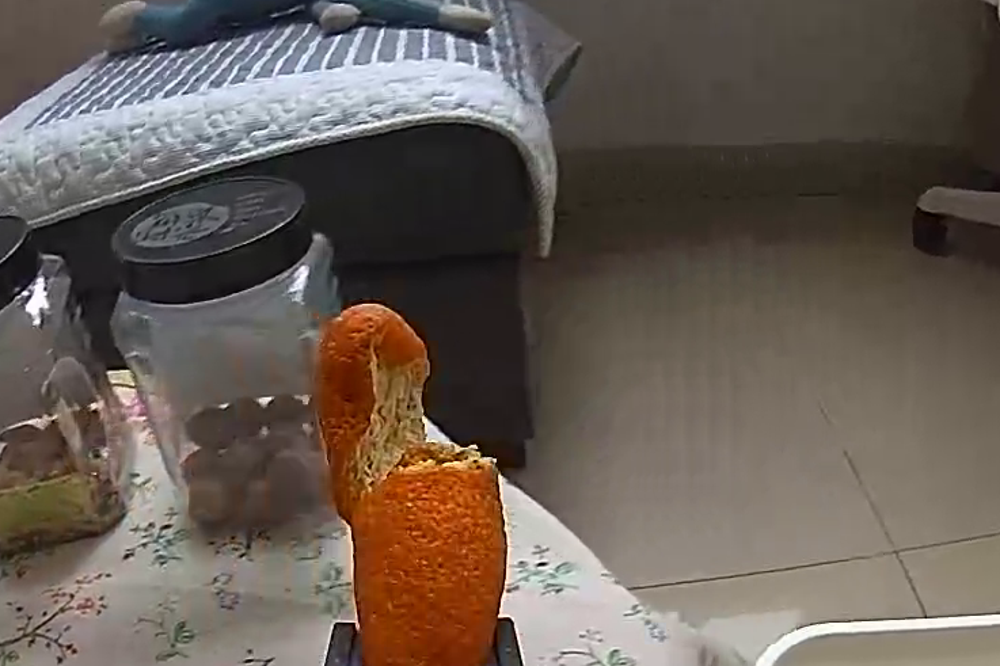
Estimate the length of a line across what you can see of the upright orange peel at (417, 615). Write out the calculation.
Real size ≈ 1.9 cm
Opposite edges: (355, 619), (500, 610)
Apparent size = √((500 − 355)² + (619 − 610)²) = 145 px
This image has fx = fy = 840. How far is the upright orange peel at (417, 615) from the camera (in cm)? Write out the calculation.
Depth = focal length × real size / apparent size = 840 × 1.9 / 145 = 11.0 cm
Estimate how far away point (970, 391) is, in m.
0.833
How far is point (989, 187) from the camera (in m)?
1.111
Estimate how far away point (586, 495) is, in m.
0.796
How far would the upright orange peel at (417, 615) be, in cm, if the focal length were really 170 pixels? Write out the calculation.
Depth = focal length × real size / apparent size = 170 × 1.9 / 145 = 2.2 cm
